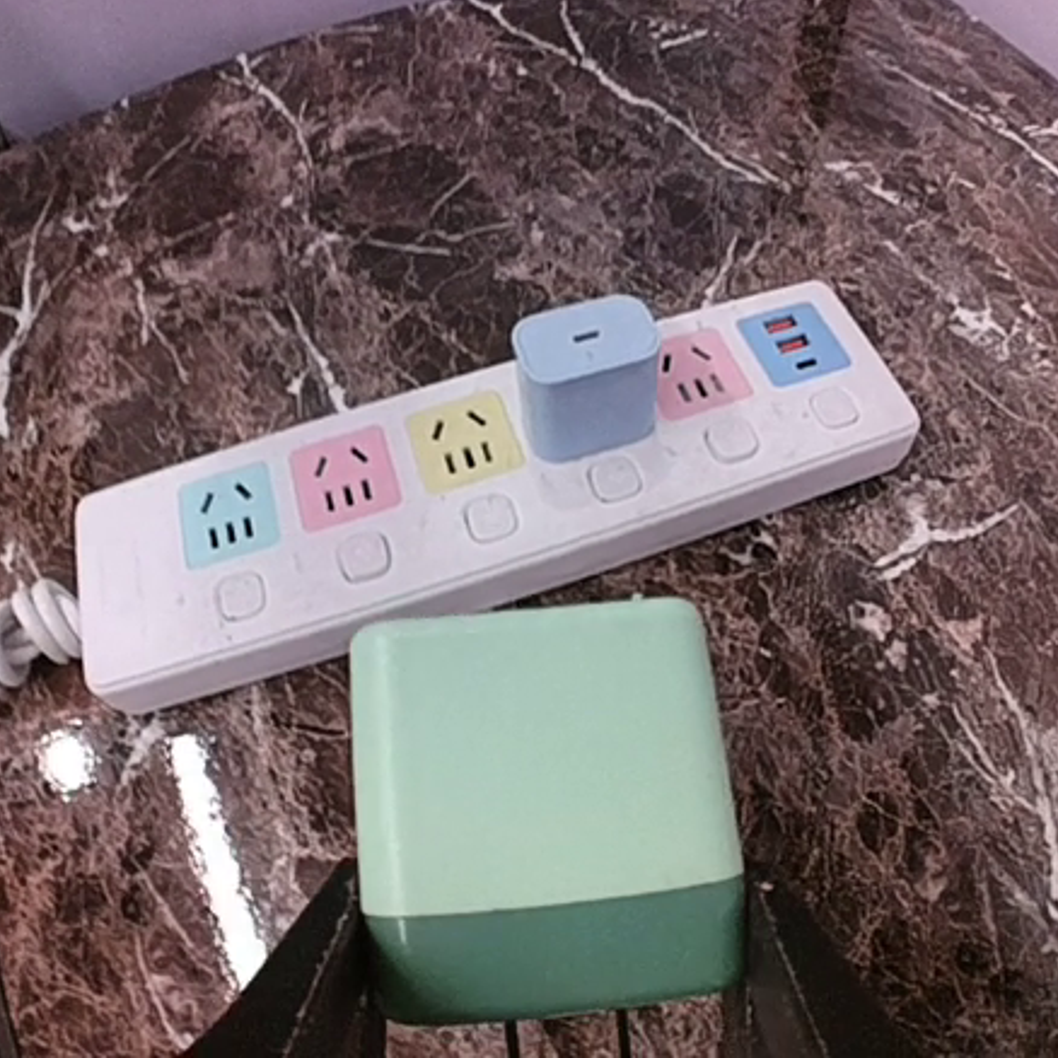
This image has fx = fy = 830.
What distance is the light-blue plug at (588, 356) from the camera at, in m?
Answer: About 0.240 meters.
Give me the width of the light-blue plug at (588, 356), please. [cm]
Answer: About 4.1 centimeters.
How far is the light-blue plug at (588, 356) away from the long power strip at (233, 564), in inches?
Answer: About 5.1 inches.
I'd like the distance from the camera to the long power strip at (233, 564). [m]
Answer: About 0.253 meters.
